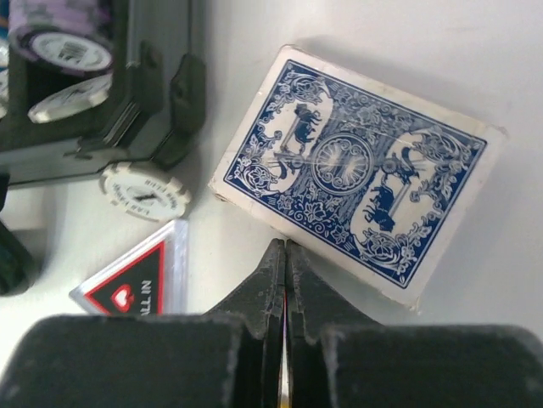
In this image, the depth of the white button located at x=144, y=189 is roughly 6.0 in.
Measured from the camera, the farther of the triangle button located at x=131, y=280 and the blue deck located at x=355, y=166 is the triangle button.
Side to side, the width of the blue deck located at x=355, y=166 is about 3.5 in.
